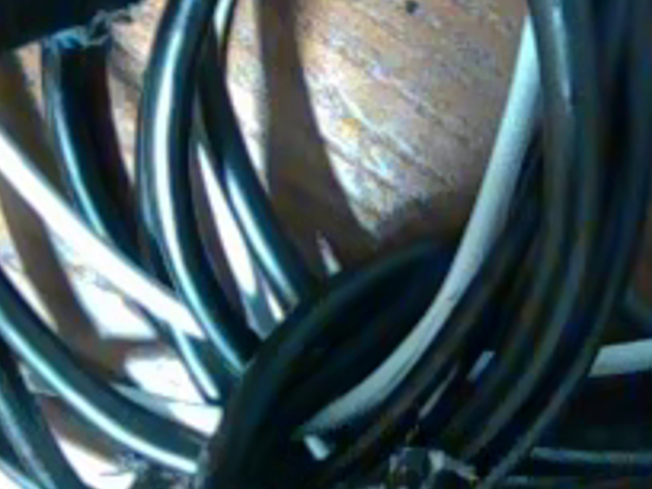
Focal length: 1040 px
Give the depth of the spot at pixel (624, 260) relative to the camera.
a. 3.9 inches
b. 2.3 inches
a.
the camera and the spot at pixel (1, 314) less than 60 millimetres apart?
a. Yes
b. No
b.
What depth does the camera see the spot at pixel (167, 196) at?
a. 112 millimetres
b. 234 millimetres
a.
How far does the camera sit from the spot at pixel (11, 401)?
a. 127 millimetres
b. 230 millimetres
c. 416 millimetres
a.
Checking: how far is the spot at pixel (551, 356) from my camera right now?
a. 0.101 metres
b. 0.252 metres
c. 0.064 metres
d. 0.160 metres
a.
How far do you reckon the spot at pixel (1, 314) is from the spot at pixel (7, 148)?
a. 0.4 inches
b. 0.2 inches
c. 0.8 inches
c.
